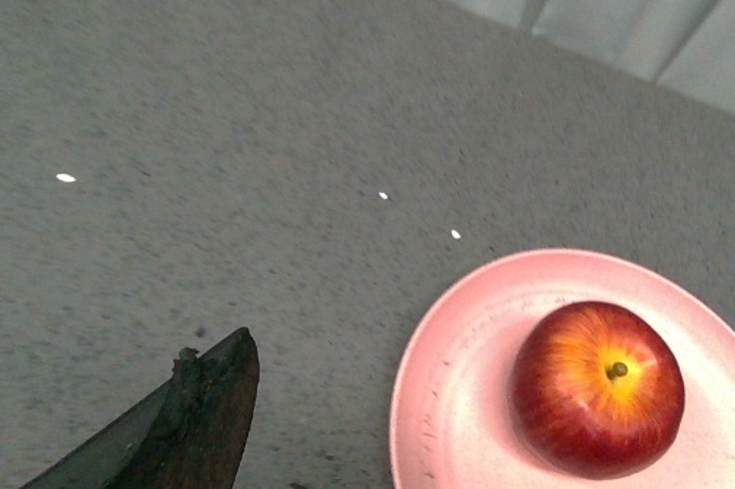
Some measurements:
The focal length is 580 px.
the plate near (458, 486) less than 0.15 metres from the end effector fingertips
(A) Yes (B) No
B
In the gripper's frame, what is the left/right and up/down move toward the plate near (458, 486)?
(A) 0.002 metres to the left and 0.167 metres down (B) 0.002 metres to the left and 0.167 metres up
A
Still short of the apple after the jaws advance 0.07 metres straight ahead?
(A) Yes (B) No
A
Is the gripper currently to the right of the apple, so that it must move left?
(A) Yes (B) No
B
